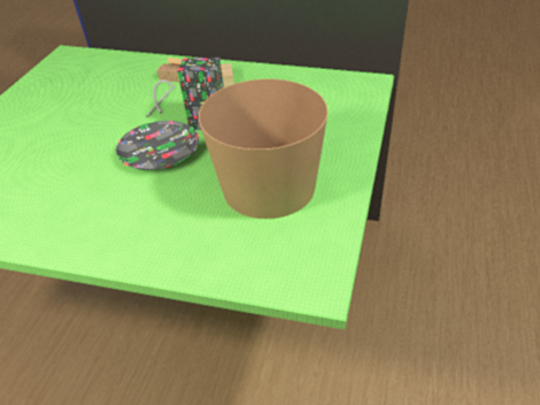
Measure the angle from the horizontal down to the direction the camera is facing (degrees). 42 degrees.
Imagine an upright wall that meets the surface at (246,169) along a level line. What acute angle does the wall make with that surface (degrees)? 7 degrees.
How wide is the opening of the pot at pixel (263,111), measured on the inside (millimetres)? 252 mm.
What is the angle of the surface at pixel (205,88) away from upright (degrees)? 0 degrees.
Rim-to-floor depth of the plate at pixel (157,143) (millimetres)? 19 mm.
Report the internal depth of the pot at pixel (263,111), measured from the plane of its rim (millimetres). 190 mm.
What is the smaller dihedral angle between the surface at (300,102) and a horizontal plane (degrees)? 83 degrees.
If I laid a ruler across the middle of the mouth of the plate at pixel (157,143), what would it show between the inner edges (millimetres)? 195 mm.
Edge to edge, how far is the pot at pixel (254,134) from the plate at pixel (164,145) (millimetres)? 104 mm.
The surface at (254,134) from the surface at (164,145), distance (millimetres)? 249 mm.
